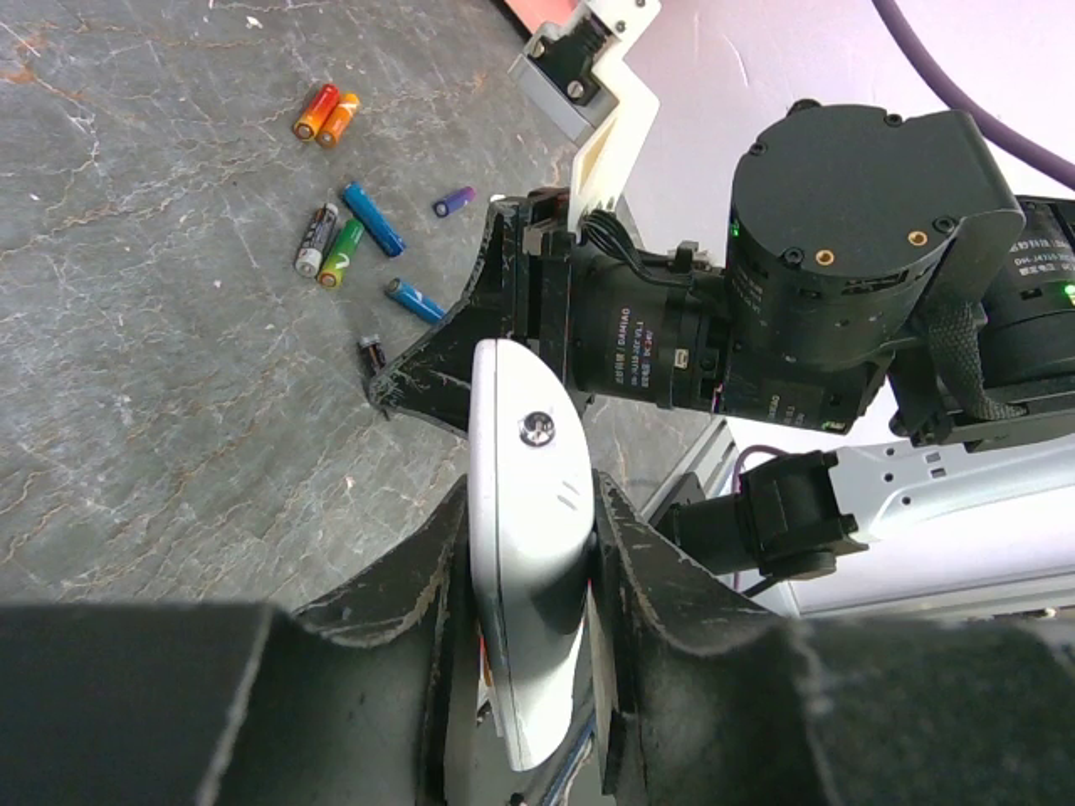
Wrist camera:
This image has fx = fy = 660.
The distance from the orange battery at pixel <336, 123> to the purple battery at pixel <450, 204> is nine centimetres.
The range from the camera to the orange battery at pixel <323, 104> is thirty-three centimetres.
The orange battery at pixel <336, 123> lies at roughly thirty-four centimetres from the camera.
